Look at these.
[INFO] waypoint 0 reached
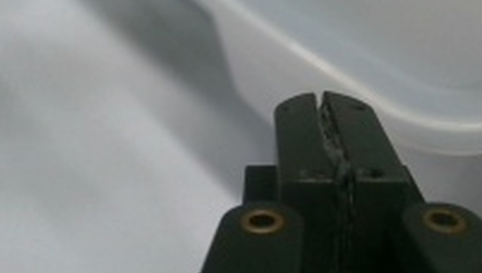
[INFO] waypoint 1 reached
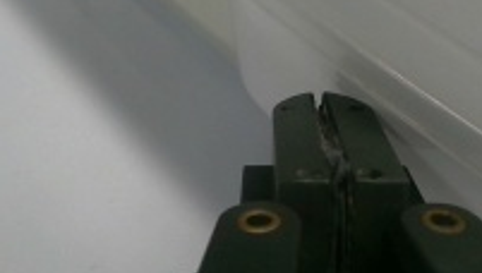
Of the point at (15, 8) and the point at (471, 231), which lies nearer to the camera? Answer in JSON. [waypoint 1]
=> {"value": "point at (471, 231)"}
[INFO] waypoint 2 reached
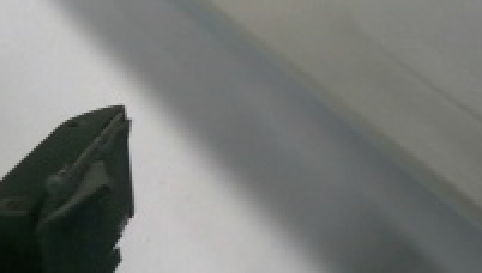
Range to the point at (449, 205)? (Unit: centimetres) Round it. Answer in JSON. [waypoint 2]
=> {"value_cm": 16}
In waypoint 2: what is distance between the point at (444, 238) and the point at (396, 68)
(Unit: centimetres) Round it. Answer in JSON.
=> {"value_cm": 6}
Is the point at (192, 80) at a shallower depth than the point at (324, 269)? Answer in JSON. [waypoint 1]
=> {"value": false}
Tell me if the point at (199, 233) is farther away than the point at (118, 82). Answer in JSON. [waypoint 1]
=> {"value": false}
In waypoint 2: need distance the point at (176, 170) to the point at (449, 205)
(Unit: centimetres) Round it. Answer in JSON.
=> {"value_cm": 9}
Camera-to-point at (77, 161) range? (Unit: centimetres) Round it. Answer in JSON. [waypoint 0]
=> {"value_cm": 23}
